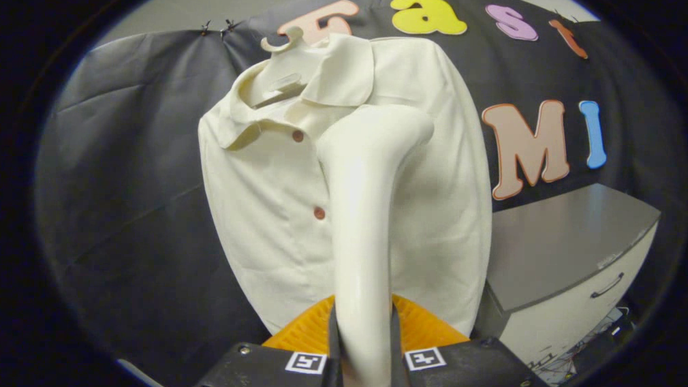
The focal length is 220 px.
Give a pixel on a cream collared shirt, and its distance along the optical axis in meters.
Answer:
(266, 208), 0.274 meters

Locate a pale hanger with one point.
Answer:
(295,59)

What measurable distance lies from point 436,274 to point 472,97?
54.9 centimetres

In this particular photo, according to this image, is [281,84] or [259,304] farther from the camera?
[259,304]

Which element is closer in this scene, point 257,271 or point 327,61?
point 327,61

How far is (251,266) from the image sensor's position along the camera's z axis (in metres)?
0.295

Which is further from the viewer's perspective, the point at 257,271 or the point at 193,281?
the point at 193,281

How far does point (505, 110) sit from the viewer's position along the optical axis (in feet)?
1.540

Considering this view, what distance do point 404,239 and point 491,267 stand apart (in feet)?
0.584

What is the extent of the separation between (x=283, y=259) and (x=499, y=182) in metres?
0.609

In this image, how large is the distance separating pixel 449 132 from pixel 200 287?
1.905ft

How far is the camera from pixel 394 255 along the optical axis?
0.237 m

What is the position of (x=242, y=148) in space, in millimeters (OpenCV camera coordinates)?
(-134, -68, 268)

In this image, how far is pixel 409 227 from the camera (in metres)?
0.228

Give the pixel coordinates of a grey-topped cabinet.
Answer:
[565,242]

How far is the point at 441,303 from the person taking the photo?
22.5cm

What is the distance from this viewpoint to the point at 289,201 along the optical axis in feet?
0.854

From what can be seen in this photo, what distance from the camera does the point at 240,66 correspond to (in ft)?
1.900

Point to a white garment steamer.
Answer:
(364, 221)

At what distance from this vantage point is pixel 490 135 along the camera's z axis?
50.5 cm

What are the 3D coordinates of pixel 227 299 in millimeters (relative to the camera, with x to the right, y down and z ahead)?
(-293, 286, 429)
